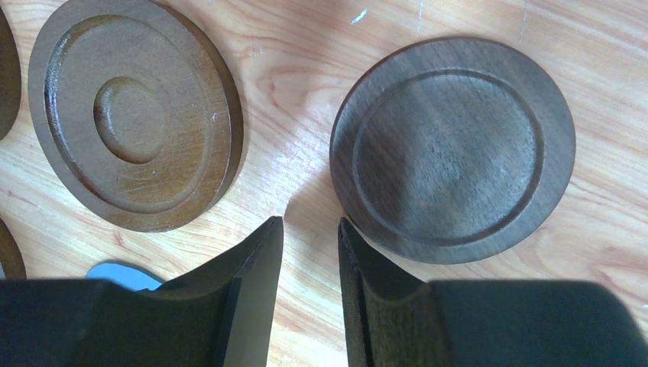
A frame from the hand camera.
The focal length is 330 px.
what is distance of point x=517, y=222 to the camera
Don't use digits.
Answer: one hundred twenty-eight millimetres
camera to point x=359, y=133 longer than camera to point x=188, y=225?
Answer: no
Who is nearer to the camera, point x=134, y=198 or point x=285, y=108?
Answer: point x=285, y=108
Looking at this photo, what's the depth of point x=286, y=229? Don't use digits.
Answer: one hundred fifty-nine millimetres
